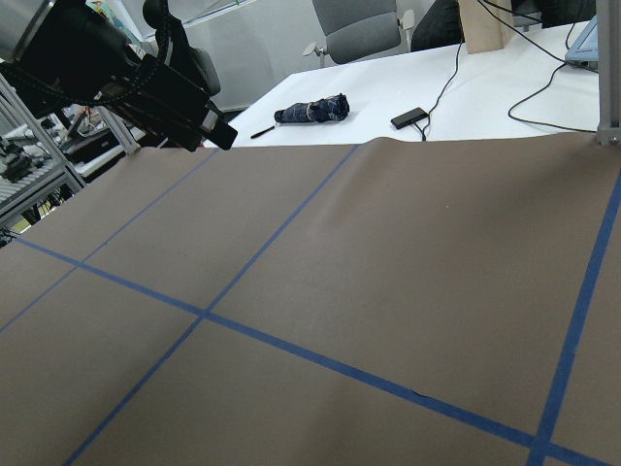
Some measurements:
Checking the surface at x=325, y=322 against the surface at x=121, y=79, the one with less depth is the surface at x=121, y=79.
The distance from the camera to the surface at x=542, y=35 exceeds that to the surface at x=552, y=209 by 61.6cm.
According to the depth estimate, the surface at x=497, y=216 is 50.6cm from the camera.
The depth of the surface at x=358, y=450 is 35.9cm.
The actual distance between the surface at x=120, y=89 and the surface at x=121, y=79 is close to 0.9cm.
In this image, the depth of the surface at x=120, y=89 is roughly 37.2cm.
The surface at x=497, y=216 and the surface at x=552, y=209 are 5.6cm apart.
